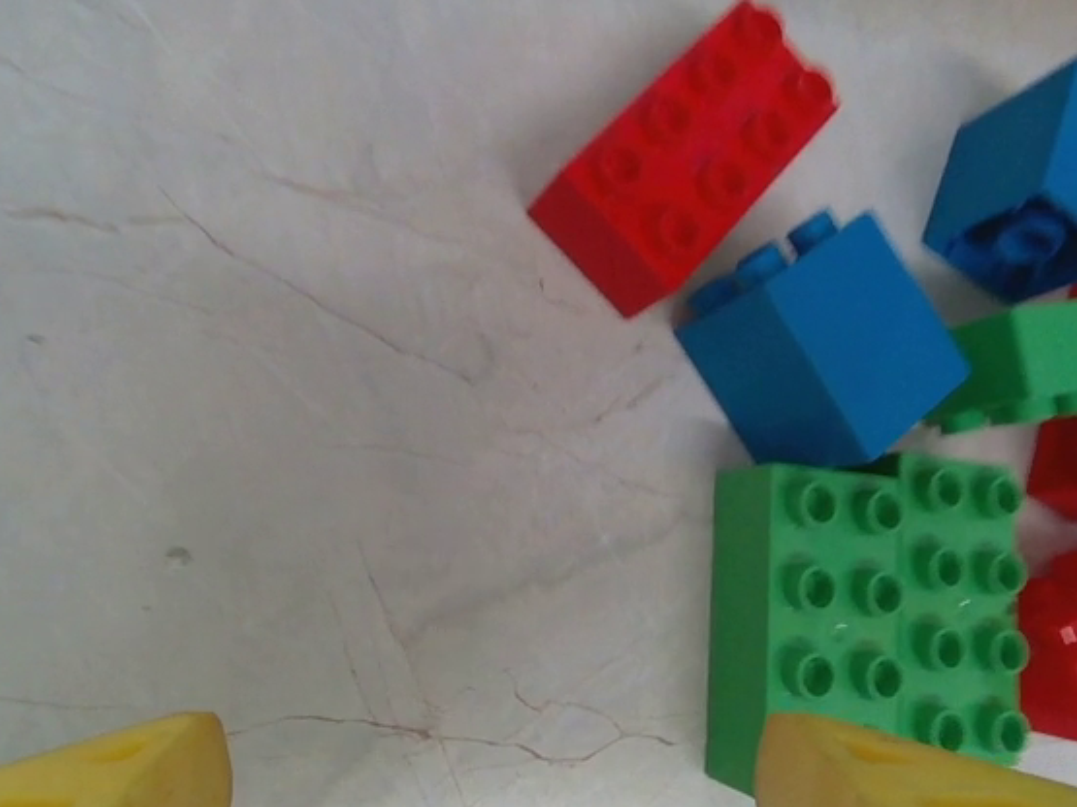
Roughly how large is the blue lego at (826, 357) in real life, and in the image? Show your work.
Physical span ≈ 4.4 cm
Edge pixels: (759, 251), (886, 451)
Span in pixels = √((886 - 759)² + (451 - 251)²) = 237 px
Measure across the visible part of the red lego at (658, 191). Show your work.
Physical span ≈ 6.4 cm
Edge pixels: (580, 267), (797, 59)
Span in pixels = √((797 - 580)² + (267 - 59)²) = 301 px
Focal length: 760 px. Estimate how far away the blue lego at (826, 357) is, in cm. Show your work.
Distance from the camera = focal length · physical span / span in pixels = 760 · 4.4 / 237 = 14.1 cm
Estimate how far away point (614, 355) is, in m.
0.160
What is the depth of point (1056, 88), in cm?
17.2
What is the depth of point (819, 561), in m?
0.148
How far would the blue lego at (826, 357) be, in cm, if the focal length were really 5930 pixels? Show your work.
Distance from the camera = focal length · physical span / span in pixels = 5930 · 4.4 / 237 = 110.1 cm
